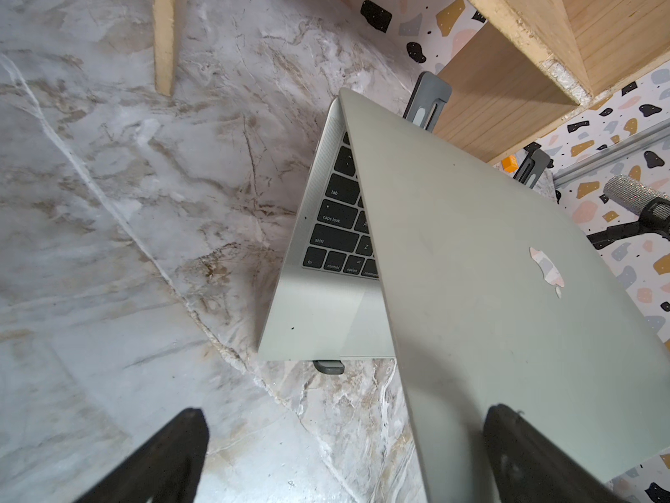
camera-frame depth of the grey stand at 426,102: 21.2 cm
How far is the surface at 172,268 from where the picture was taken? 24.9 cm
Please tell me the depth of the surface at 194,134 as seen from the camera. 29.0 cm
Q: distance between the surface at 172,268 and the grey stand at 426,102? 24.2 cm
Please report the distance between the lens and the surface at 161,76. 26.7 cm
